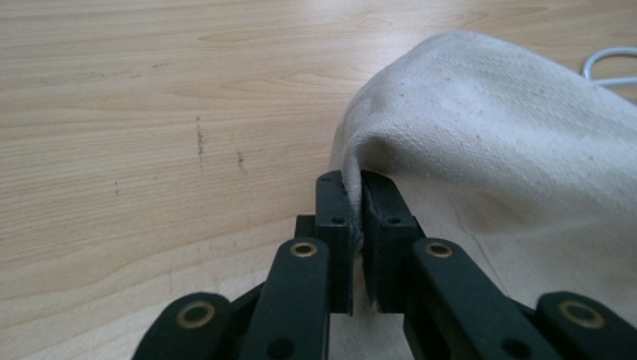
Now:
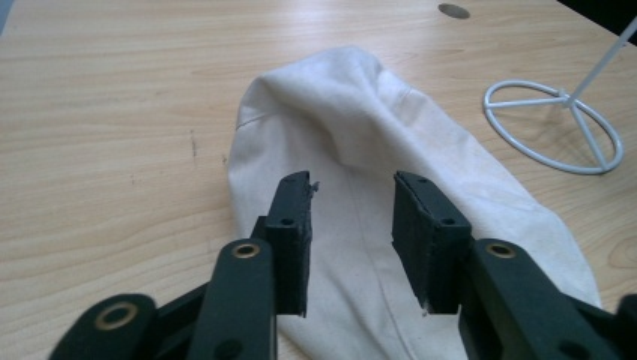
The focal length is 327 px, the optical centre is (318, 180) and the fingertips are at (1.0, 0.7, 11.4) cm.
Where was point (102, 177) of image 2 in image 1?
[76, 185]
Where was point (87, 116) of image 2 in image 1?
[63, 97]
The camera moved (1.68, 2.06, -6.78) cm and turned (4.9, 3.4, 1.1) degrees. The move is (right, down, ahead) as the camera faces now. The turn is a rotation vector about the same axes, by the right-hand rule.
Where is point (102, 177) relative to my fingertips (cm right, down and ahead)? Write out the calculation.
Same point in image 1: (76, 185)
Lens distortion: small
Without the rotation = (76, 185) rotated by (-4.9, -3.4, -1.1) degrees = (43, 219)
Shift in x = 43 - 102 = -59 px
Pixels from centre = 43 - 318 = -275 px
Depth = (focal length * move right - pixels from centre * move ahead) / shift = (327 * 1.68 - (-275) * (-6.78)) / (-59) = (549.36 - 1864.5) / (-59) = -1315.14 / (-59) = 22.3 cm
Right of the camera = (x - centre x) * depth / focal length = (102 - 318) * 22.3 / 327 = -14.7 cm
Down from the camera = (y - centre y) * depth / focal length = (177 - 180) * 22.3 / 327 = -0.2 cm
From the fingertips = (right, down, depth) - fingertips = (-14.7, -0.2, 22.3) - (1.0, 0.7, 11.4) = (-15.7, -0.9, 10.9) cm
Between the fingers? no
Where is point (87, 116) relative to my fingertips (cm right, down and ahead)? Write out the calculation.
Same point in image 1: (63, 97)
Lens distortion: small
Without the rotation = (63, 97) rotated by (-4.9, -3.4, -1.1) degrees = (34, 128)
Shift in x = 34 - 87 = -53 px
Pixels from centre = 34 - 318 = -284 px
Depth = (focal length * move right - pixels from centre * move ahead) / shift = (327 * 1.68 - (-284) * (-6.78)) / (-53) = (549.36 - 1925.52) / (-53) = -1376.16 / (-53) = 26.0 cm
Right of the camera ~ -18.6 cm
Down from the camera ~ -5.2 cm
From the fingertips = (right, down, depth) - fingertips = (-18.6, -5.2, 26.0) - (1.0, 0.7, 11.4) = (-19.6, -5.9, 14.6) cm
Between the fingers? no
